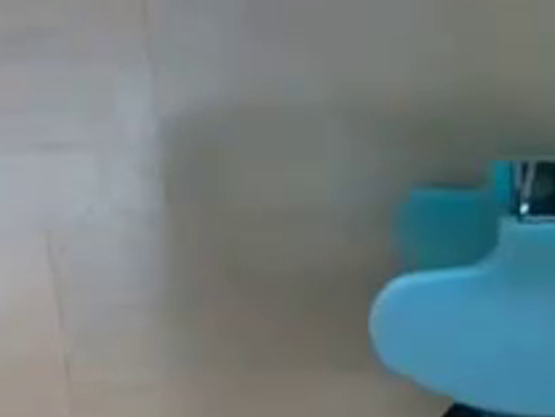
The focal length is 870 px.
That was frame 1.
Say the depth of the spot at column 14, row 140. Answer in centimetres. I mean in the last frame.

That's 12 cm.

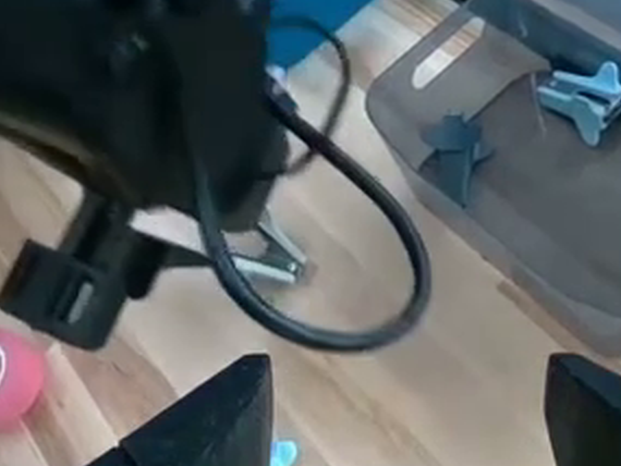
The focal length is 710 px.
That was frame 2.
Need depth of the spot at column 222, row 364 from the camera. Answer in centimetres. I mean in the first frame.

The camera is 12 cm from the spot at column 222, row 364.

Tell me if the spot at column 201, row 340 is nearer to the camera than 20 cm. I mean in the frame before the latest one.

Yes

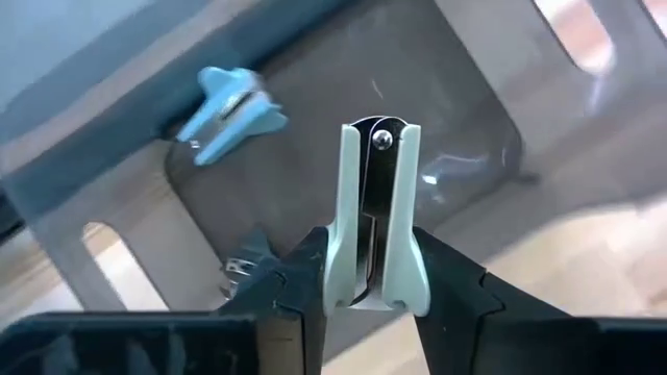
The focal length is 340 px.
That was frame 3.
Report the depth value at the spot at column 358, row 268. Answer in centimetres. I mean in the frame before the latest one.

Depth: 43 cm.

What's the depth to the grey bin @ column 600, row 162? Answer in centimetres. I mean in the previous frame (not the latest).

I'd estimate 42 cm.

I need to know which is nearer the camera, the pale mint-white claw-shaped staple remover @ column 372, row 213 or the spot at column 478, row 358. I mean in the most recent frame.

Should be the spot at column 478, row 358.

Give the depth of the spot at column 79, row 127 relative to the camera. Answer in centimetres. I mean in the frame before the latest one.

Looks like 19 cm.

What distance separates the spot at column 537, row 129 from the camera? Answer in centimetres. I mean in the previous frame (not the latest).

Somewhere near 44 cm.

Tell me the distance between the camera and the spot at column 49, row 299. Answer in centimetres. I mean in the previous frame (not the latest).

29 cm from the camera.

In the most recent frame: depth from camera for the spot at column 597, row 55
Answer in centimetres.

18 cm from the camera.

